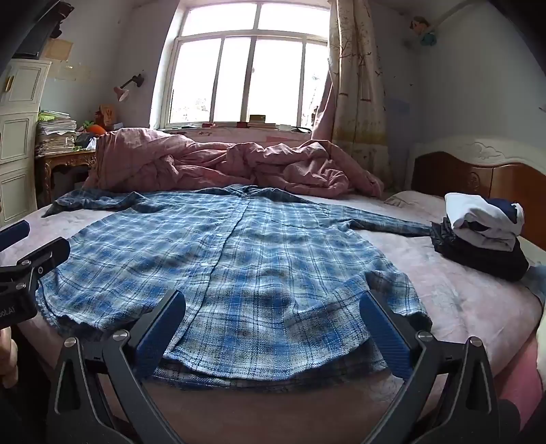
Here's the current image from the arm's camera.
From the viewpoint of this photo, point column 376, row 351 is 144 millimetres away.
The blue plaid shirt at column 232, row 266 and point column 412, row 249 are 396 millimetres apart.
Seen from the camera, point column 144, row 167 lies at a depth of 689 millimetres.
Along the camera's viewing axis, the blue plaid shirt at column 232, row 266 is 282 millimetres out.
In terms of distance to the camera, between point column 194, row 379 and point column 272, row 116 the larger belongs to point column 272, row 116.
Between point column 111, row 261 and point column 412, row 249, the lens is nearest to point column 111, row 261.
